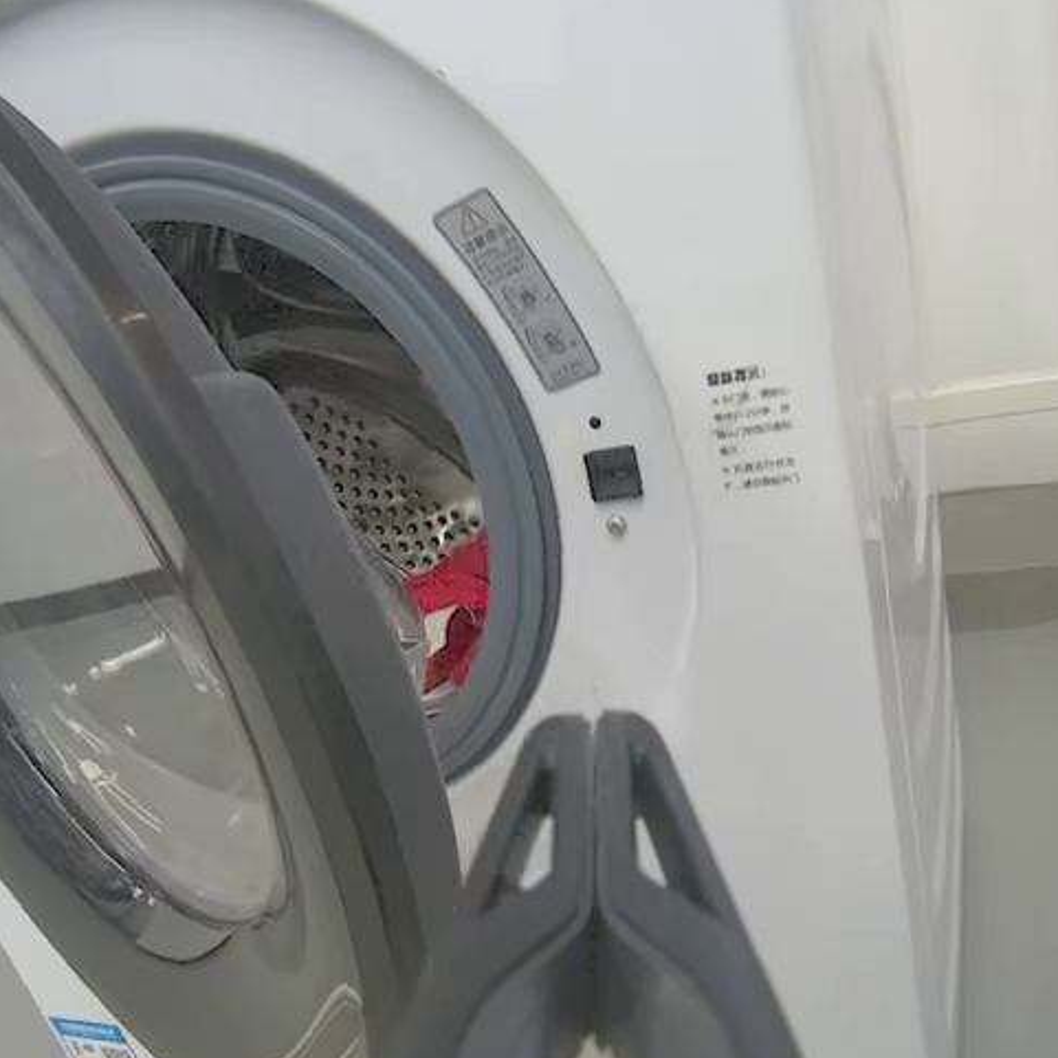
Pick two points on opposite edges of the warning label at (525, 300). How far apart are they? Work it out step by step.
Physical span ≈ 7.9 cm
Edge pixels: (459, 200), (580, 382)
Span in the image = √((580 - 459)² + (382 - 200)²) = 219 px
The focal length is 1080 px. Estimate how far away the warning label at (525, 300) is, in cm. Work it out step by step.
Depth = focal length × physical span / span in the image = 1080 × 7.9 / 219 = 39.0 cm
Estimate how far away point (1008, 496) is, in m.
1.116
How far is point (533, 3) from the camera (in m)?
0.338
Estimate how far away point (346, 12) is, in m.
0.357
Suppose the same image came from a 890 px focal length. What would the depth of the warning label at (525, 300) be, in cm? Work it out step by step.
Depth = focal length × physical span / span in the image = 890 × 7.9 / 219 = 32.1 cm
